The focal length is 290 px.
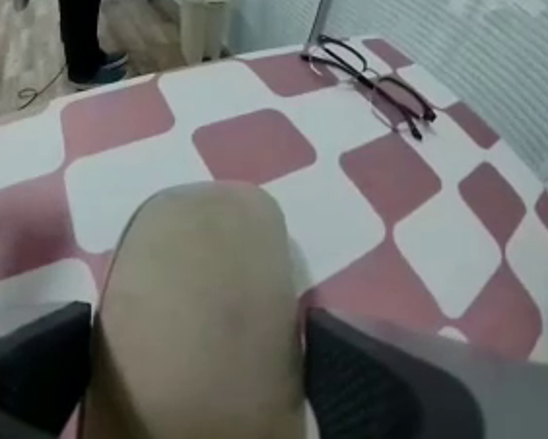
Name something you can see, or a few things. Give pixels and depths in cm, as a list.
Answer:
- case [201,366]: 7.3 cm

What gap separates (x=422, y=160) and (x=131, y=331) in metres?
0.247

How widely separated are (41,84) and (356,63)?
1615mm

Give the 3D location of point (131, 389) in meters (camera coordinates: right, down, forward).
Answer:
(-0.035, 0.047, 0.068)

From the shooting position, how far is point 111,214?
15.2 cm

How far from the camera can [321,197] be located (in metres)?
0.197

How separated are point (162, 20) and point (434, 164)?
81.22 inches

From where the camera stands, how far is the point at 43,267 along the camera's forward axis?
0.127 m

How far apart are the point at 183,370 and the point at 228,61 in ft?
0.856

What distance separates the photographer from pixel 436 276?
190mm

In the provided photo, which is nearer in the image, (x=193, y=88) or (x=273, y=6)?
(x=193, y=88)

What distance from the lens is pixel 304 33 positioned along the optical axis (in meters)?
1.027

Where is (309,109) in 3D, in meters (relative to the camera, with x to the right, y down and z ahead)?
(0.033, -0.090, 0.239)

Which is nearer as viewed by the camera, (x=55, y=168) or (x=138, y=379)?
(x=138, y=379)

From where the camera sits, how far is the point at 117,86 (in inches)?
7.93

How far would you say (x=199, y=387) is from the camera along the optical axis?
7.0 centimetres

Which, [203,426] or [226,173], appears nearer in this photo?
[203,426]

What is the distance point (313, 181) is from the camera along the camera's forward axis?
0.202 meters
